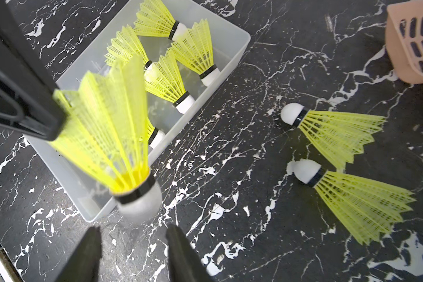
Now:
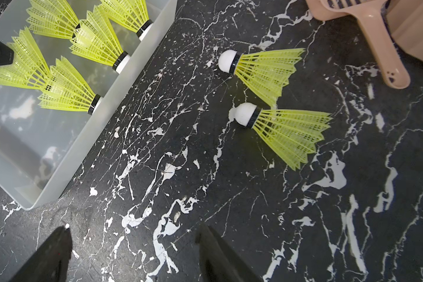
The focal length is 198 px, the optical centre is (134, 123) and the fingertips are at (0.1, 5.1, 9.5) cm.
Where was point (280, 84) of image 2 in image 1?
[352, 150]
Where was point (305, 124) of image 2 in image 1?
[379, 200]
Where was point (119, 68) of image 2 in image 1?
[182, 107]
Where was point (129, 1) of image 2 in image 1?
[198, 48]
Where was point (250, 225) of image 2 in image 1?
out of view
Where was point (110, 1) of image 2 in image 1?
[180, 45]
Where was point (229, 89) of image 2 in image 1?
[290, 141]
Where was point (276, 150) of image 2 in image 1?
[339, 217]
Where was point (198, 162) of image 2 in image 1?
[248, 210]
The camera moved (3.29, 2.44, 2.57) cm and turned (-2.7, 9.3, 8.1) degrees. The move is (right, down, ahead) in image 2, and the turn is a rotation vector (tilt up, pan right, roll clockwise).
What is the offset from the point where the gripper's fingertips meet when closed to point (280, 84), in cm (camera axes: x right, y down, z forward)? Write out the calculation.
Same point in image 1: (352, 150)
Lens distortion: small, but non-square pixels can throw off triangulation
Depth by eye ≈ 20.3 cm
Right of the camera ≈ 15.1 cm
Down from the camera ≈ -3.8 cm
Offset = (right, down, depth) − fingertips = (15.1, -3.8, 20.3) − (0.1, 5.1, 9.5) = (15.0, -8.9, 10.8) cm
Between the fingers? no
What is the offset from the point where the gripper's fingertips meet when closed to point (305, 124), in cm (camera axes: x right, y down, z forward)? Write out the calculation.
Same point in image 1: (379, 200)
Lens distortion: small, but non-square pixels can throw off triangulation
Depth by eye ≈ 19.2 cm
Right of the camera = (x − centre x) × depth ÷ focal length = (305 − 134) × 19.2 ÷ 198 = 16.6 cm
Down from the camera = (y − centre y) × depth ÷ focal length = (124 − 123) × 19.2 ÷ 198 = 0.1 cm
Offset = (right, down, depth) − fingertips = (16.6, 0.1, 19.2) − (0.1, 5.1, 9.5) = (16.5, -5.0, 9.7) cm
Between the fingers? no
